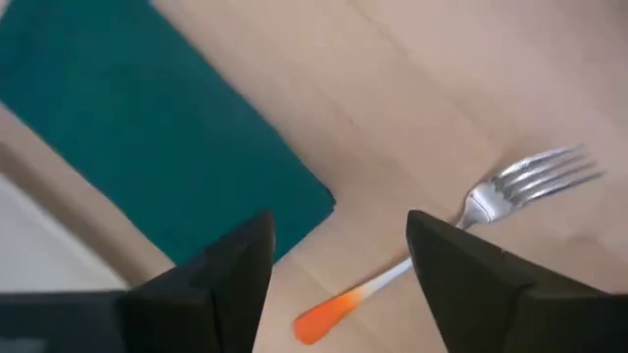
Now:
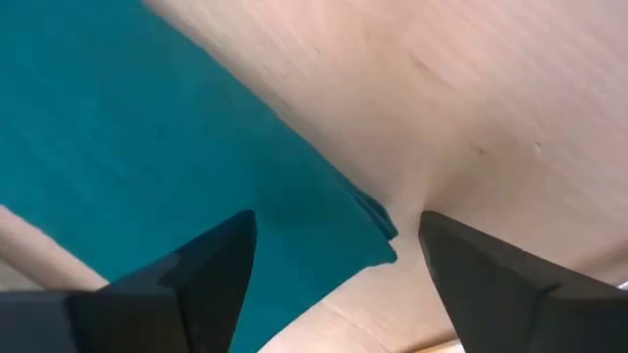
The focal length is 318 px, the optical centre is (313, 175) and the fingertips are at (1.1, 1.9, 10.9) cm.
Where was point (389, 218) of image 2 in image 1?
[330, 195]
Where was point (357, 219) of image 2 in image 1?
[313, 195]
